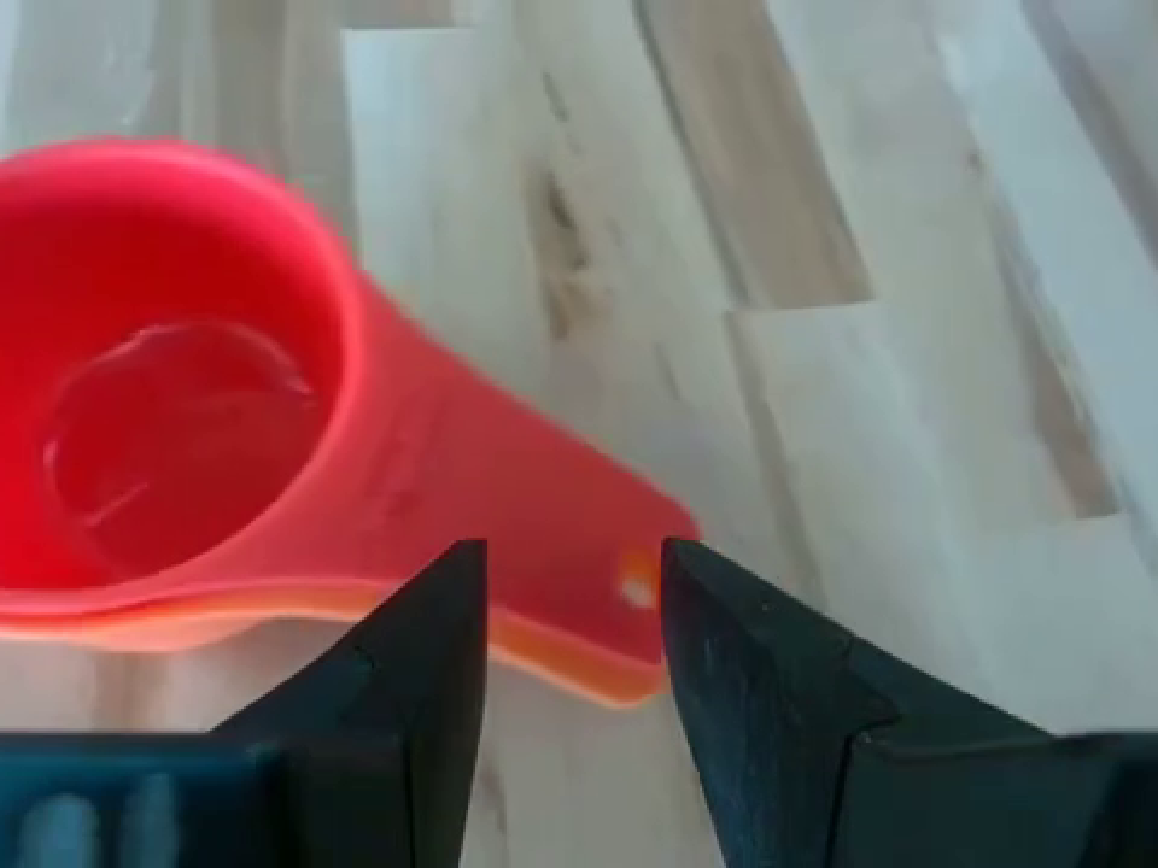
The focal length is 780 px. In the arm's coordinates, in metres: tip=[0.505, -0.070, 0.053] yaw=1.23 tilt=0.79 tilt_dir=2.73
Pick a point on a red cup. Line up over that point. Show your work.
Red cup: pixel (145, 444)
Where the gripper would land: (564, 611)
Error right in the image: about -0.082 m
Error up in the image: about 0.038 m
Image right, in the arm's axes = (cos(yaw), sin(yaw)) = (cos(1.23), sin(1.23)) = (0.334, 0.942)
Image up, in the arm's axes = (-sin(yaw), cos(yaw)) = (-0.942, 0.334)
Move = error right * image right + error up * image up = -0.082 * (0.334, 0.942) + 0.038 * (-0.942, 0.334) = (-0.063, -0.065) m
Goal = tip + move = (0.505, -0.070) + (-0.063, -0.065) = (0.442, -0.135) m
Distance to move = sqrt((-0.063)^2 + (-0.065)^2) = 0.091 m
Lined up already (within 0.02 m)? 0.091 >= 0.02, so no
